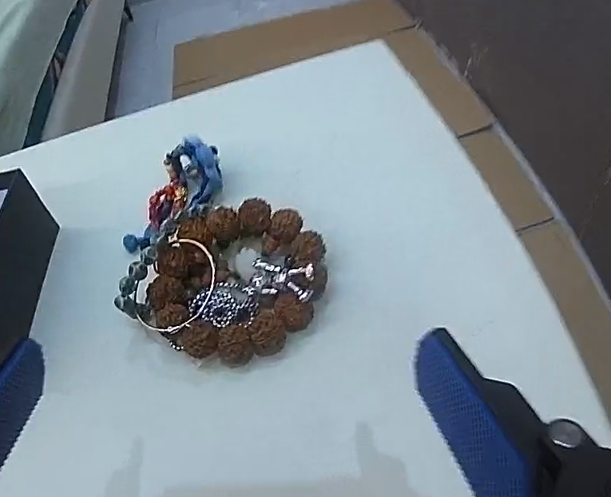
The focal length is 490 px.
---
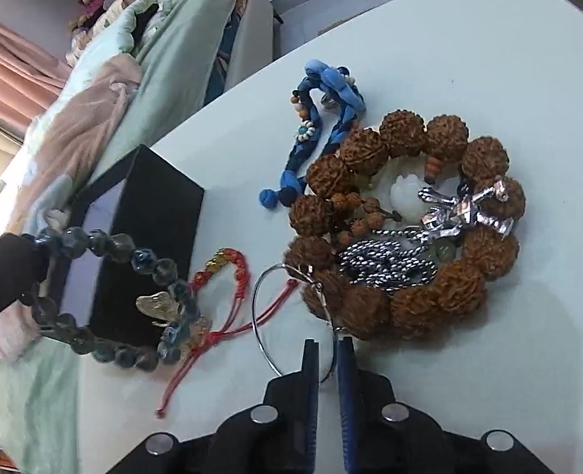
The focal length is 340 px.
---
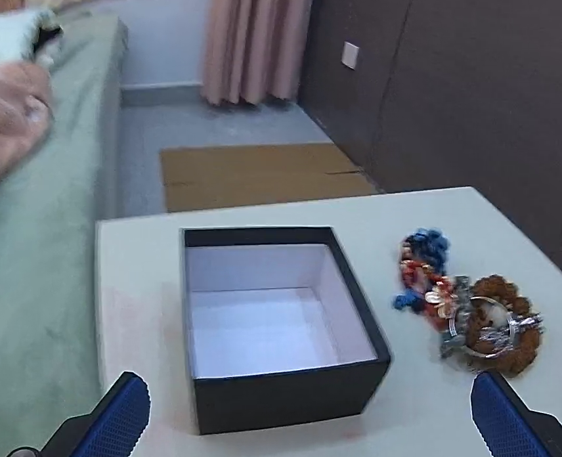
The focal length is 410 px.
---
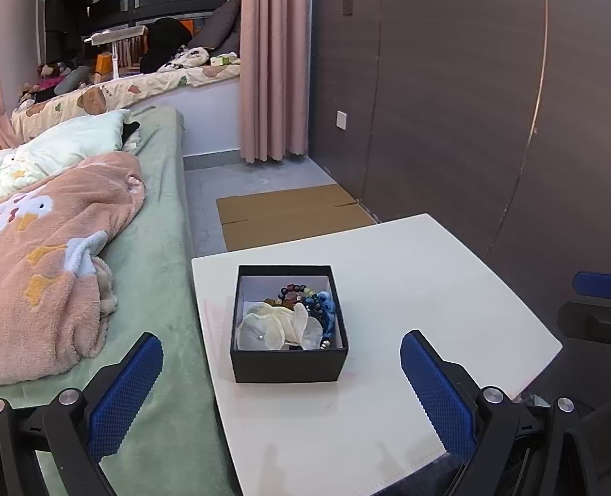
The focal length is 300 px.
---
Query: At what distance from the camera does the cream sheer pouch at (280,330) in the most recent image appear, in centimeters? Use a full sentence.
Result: The cream sheer pouch at (280,330) in the most recent image appears at a camera distance of 27.9 cm.
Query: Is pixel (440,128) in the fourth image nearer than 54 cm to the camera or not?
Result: No
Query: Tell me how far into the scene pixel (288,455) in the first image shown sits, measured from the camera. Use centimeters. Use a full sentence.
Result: The camera sees pixel (288,455) in the first image shown at a depth of 21.0 cm.
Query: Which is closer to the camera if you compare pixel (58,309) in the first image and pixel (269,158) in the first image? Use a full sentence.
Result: Comparing pixel (58,309) in the first image with pixel (269,158) in the first image, the nearer to the camera is pixel (58,309) in the first image.
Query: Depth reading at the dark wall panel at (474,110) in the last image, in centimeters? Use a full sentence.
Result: Seen from the camera, the dark wall panel at (474,110) in the last image lies at a depth of 72.9 cm.
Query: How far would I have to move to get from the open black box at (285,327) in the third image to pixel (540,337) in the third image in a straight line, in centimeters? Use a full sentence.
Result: The real-world distance between the open black box at (285,327) in the third image and pixel (540,337) in the third image is approximately 21.4 cm.
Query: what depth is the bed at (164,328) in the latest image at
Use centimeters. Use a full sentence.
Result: The bed at (164,328) in the latest image sits 32.1 cm from the camera.
